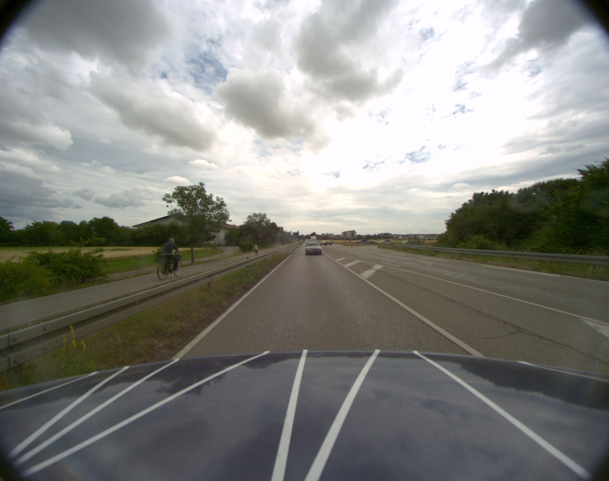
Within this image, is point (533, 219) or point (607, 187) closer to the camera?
point (607, 187)

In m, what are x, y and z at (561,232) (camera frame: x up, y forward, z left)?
(0.62, 13.12, -15.68)

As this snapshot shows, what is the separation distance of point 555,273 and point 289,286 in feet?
33.6

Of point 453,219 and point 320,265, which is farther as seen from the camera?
point 453,219

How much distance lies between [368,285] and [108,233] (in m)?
67.7

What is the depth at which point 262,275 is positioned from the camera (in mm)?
9869

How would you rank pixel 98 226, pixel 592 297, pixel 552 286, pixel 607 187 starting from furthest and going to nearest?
pixel 98 226 → pixel 607 187 → pixel 552 286 → pixel 592 297

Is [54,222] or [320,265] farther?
[54,222]

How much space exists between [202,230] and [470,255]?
1913cm

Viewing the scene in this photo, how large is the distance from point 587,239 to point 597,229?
0.92m

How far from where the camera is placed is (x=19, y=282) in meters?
7.35

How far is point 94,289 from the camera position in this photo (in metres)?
8.48

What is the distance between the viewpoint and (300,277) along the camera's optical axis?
969 cm

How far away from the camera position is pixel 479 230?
22786 mm

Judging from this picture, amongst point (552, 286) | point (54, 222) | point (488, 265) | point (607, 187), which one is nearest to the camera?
point (552, 286)

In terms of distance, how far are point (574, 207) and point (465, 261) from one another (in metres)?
6.94

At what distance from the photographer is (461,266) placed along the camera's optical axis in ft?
38.6

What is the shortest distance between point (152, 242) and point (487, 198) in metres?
70.8

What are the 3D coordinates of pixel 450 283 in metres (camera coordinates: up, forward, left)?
(-1.44, 7.55, -5.11)

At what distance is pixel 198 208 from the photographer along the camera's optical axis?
18.0 meters

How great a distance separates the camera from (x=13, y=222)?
56444 millimetres

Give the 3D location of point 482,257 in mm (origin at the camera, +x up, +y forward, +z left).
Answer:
(-889, 12697, -10514)

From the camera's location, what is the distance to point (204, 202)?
18496 millimetres
